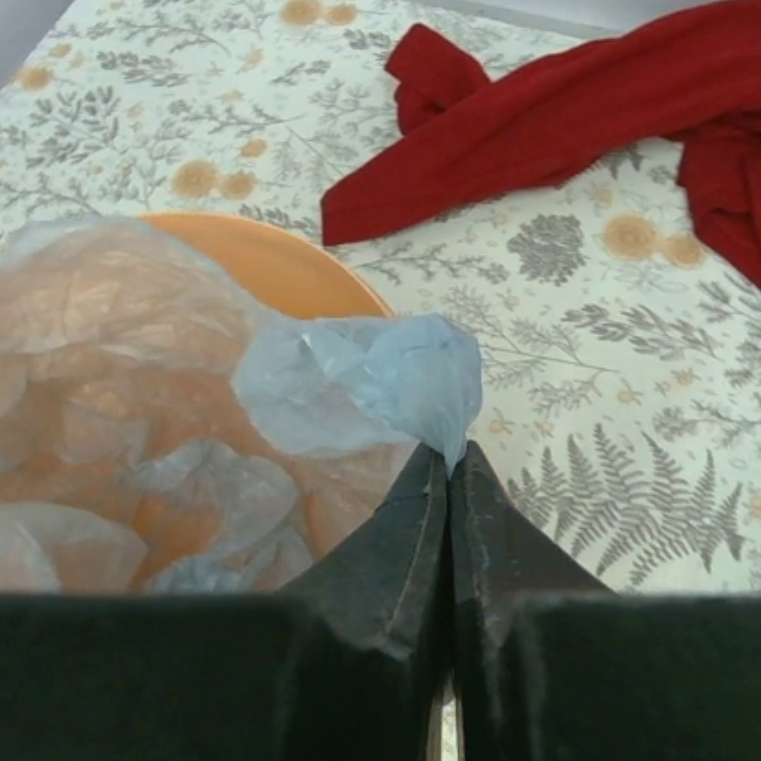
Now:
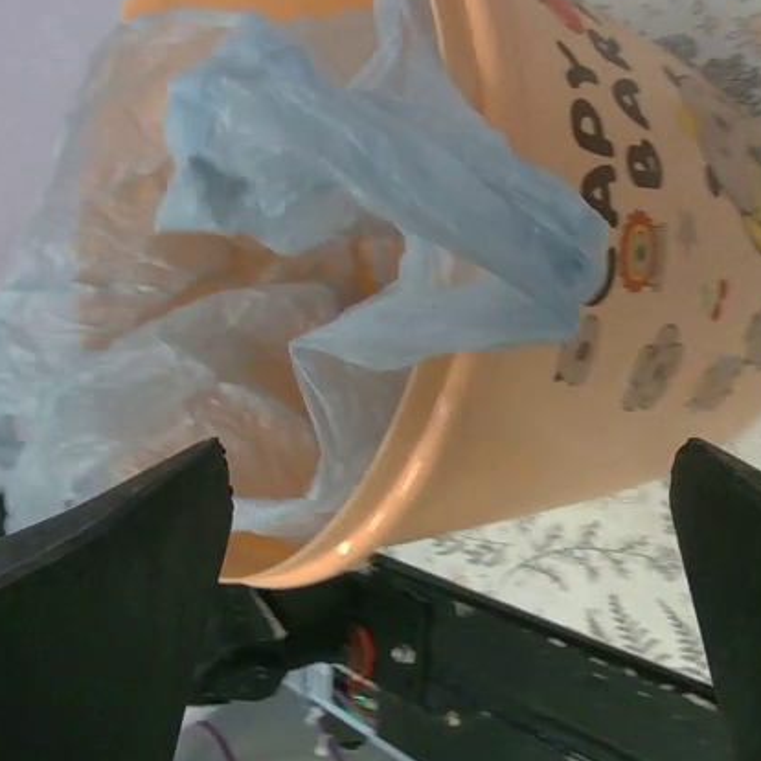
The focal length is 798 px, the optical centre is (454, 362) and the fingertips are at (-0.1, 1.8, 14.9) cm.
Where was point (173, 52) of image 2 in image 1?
[144, 266]
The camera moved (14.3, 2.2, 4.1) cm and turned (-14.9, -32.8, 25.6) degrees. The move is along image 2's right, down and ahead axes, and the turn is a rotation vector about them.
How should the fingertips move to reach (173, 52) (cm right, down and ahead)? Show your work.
In image 1: (144, 266)
Lens distortion: small
Corrected for the turn = (144, 266) rotated by (14.9, 32.8, -25.6) degrees = (543, 102)
Shift in x = 543 - 173 = 370 px
Pixels from centre = 543 - 454 = 89 px
Depth = (focal length * move right - pixels from centre * move ahead) / shift = (798 * 14.3 - 89 * 4.1) / 370 = (11411.4 - 364.9) / 370 = 11046.5 / 370 = 29.9 cm
Right of the camera = (x - centre x) * depth / focal length = (173 - 454) * 29.9 / 798 = -10.5 cm
Down from the camera = (y - centre y) * depth / focal length = (52 - 362) * 29.9 / 798 = -11.6 cm
Offset = (right, down, depth) - fingertips = (-10.5, -11.6, 29.9) - (-0.1, 1.8, 14.9) = (-10.4, -13.4, 15.0) cm
Between the fingers? no
